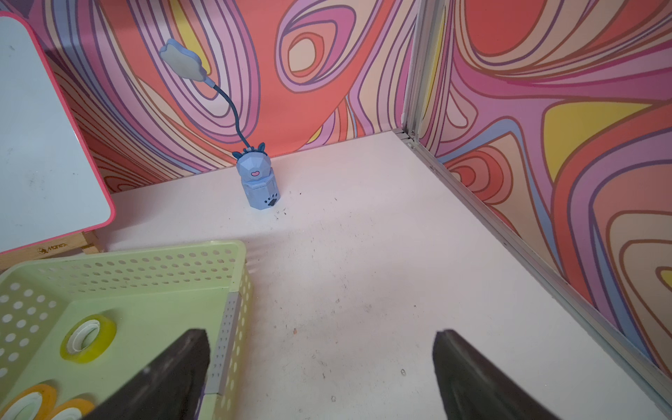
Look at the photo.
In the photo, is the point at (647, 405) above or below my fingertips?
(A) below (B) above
(A)
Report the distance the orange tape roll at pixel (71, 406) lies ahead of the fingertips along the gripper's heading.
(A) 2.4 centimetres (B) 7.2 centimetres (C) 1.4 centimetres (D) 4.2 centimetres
(B)
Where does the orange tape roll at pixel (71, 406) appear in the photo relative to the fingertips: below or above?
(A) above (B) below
(B)
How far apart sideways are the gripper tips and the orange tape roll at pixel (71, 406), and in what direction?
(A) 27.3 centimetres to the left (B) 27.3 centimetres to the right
(A)
